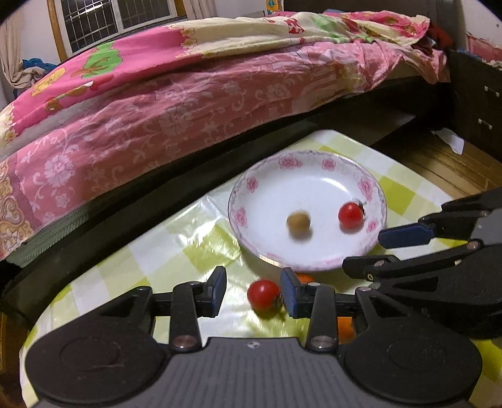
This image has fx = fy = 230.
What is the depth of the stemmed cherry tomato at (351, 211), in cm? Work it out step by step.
Real span ≈ 3.1 cm
Edge pixels: (351, 201), (351, 229)
Span in the image = 229 - 201 = 28 px
Depth = focal length · real span / span in the image = 230 · 3.1 / 28 = 25.5 cm
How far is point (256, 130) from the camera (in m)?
0.341
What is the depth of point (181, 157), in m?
0.305
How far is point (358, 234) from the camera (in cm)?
24.1
